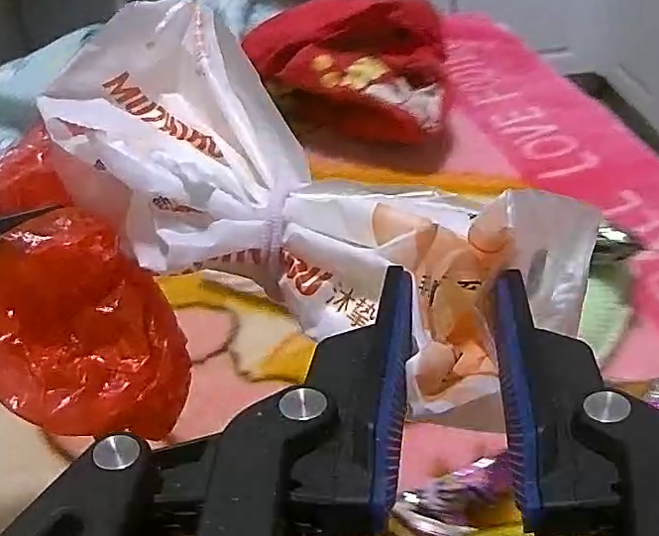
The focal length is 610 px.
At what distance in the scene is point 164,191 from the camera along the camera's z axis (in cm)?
14.9

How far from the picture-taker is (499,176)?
18.63 inches

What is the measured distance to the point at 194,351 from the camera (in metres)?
0.384

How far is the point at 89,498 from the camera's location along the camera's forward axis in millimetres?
70

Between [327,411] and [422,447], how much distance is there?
23.6 centimetres

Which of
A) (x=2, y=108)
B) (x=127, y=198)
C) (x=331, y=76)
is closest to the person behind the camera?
(x=127, y=198)

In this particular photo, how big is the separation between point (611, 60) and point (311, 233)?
65.42 inches

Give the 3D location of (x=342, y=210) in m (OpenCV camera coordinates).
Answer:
(0.003, -0.013, 0.143)

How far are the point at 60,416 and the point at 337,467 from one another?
0.091 meters

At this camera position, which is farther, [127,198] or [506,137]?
[506,137]

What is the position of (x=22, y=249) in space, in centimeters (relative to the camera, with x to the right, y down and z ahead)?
(-7.8, -0.1, 14.0)

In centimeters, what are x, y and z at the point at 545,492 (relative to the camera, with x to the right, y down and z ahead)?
(2.5, 2.9, 6.8)

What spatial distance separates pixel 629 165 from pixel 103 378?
1.460 ft

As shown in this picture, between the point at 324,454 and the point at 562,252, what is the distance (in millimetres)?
72

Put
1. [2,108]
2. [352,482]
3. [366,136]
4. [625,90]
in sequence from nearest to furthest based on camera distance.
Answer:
[352,482] → [366,136] → [2,108] → [625,90]

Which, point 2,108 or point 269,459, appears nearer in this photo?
point 269,459

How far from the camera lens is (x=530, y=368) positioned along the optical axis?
0.089m

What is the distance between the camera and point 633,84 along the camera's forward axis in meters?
1.395

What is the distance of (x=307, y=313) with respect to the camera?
0.146 metres

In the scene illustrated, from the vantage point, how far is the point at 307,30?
20.30 inches

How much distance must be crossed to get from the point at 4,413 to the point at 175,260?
0.294 metres

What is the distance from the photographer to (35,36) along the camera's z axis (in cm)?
150.2

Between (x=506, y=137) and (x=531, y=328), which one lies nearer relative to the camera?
(x=531, y=328)
